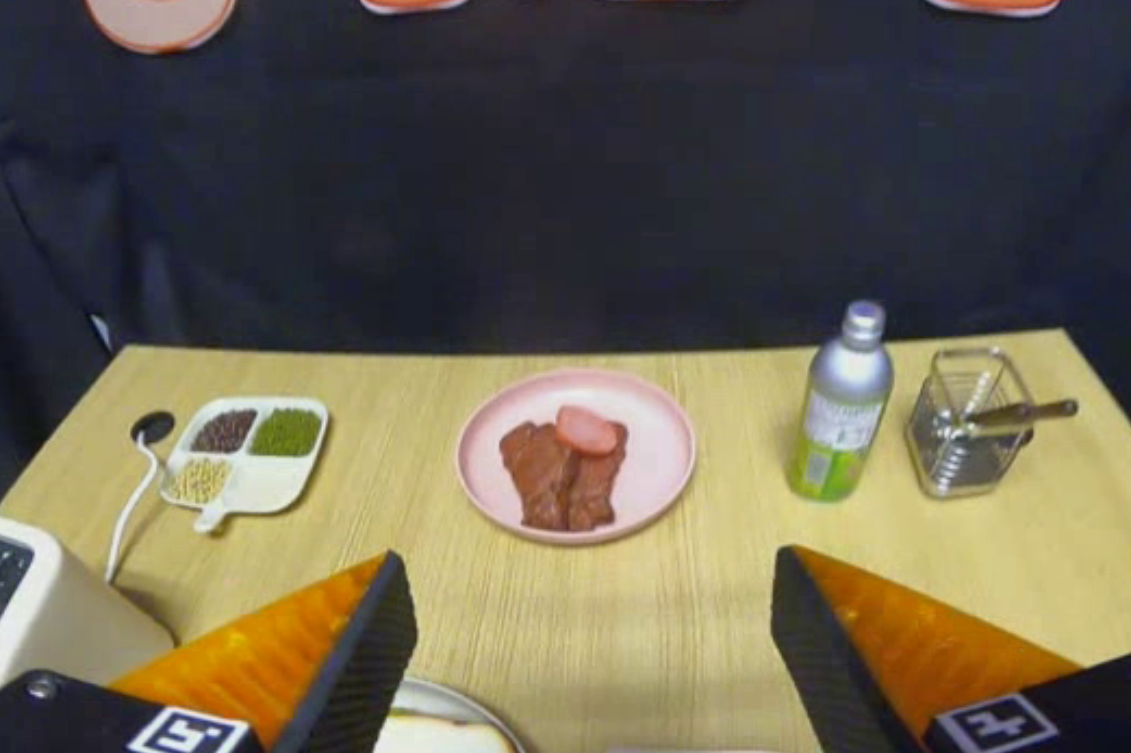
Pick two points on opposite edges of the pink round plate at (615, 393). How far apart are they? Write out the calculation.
True size: about 21.4 cm
Edges: (456, 456), (693, 456)
Size in pixels = 693 - 456 = 237 px
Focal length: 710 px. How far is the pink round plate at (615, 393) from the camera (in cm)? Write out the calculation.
Distance = focal length * true size / size in pixels = 710 * 21.4 / 237 = 64.1 cm
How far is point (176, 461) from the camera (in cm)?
60.5
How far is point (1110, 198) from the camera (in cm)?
67.8
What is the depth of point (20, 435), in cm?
84.5
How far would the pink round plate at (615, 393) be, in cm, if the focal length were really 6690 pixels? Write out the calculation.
Distance = focal length * true size / size in pixels = 6690 * 21.4 / 237 = 604.1 cm
